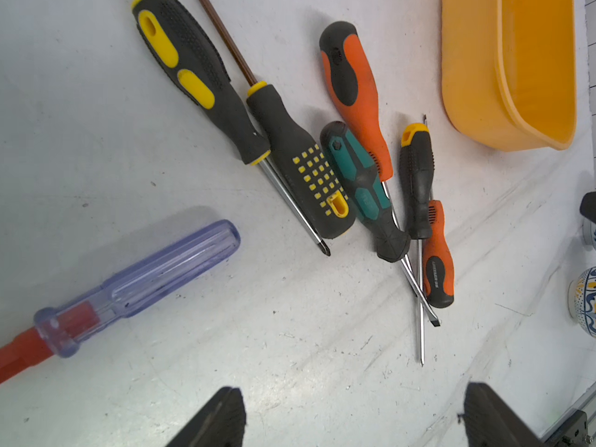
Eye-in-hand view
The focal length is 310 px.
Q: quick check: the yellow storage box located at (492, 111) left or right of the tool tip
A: Right.
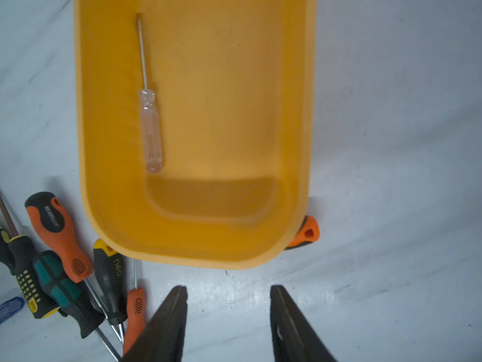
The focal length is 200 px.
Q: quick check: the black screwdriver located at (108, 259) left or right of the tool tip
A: Left.
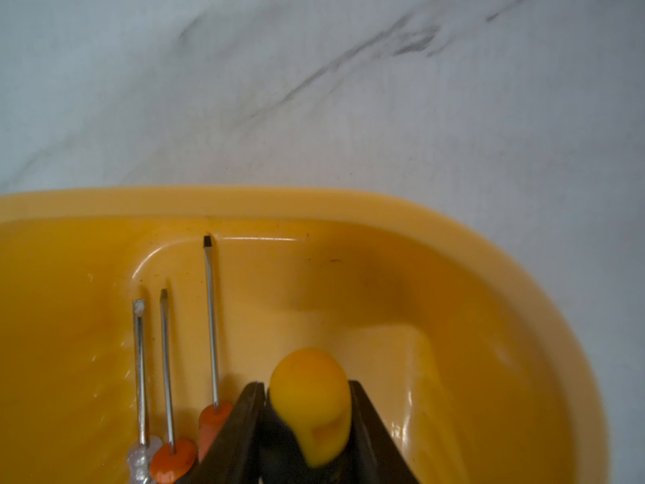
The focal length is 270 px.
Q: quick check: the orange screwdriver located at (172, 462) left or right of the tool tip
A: Left.
